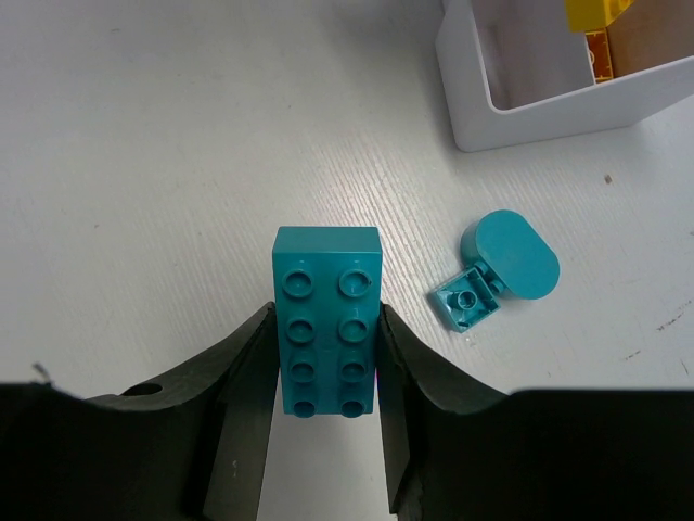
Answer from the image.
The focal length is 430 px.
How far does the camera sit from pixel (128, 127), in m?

0.300 m.

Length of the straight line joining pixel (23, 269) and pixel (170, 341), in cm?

11.4 cm

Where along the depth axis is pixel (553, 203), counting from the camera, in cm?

Depth: 30.6 cm.

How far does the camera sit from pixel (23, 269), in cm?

Roughly 28.9 cm from the viewpoint.

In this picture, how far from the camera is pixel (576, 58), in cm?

It's about 22.6 cm away.

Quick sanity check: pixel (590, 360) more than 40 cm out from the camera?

no

